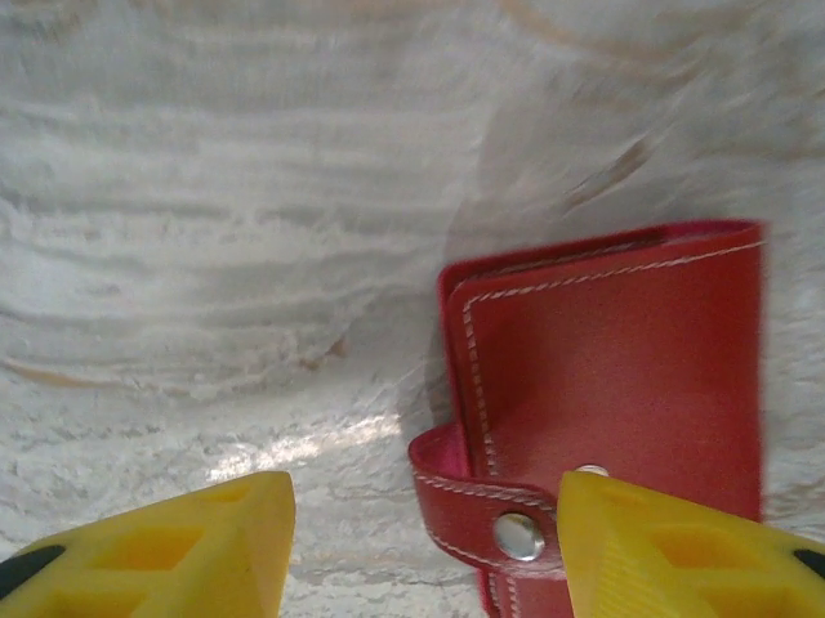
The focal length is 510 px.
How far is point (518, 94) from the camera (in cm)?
11.3
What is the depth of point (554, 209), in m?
0.121
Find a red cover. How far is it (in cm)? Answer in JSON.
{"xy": [606, 353], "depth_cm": 11.3}
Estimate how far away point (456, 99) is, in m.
0.111
